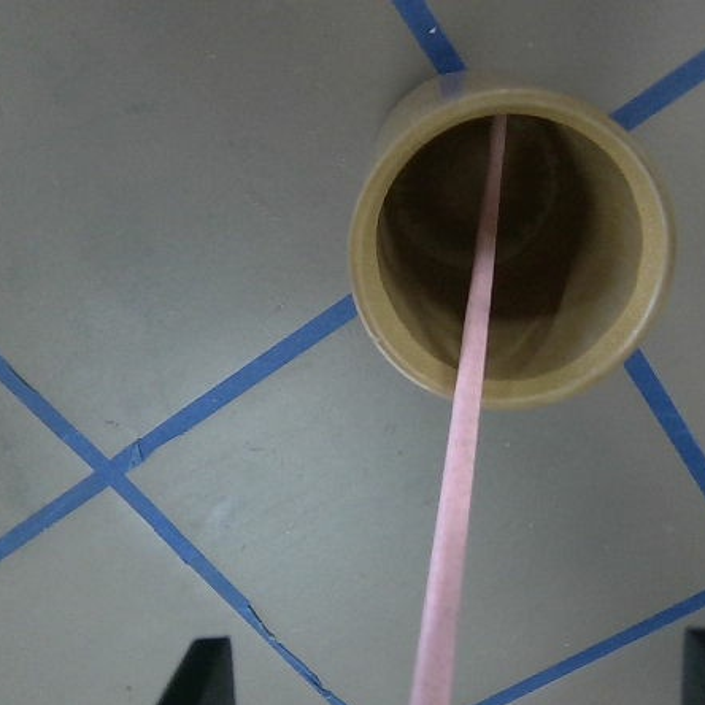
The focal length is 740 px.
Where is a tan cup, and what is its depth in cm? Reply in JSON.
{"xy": [583, 229], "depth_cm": 25.1}
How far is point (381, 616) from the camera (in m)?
0.396
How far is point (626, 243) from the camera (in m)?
0.204
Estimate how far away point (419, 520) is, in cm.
37.0
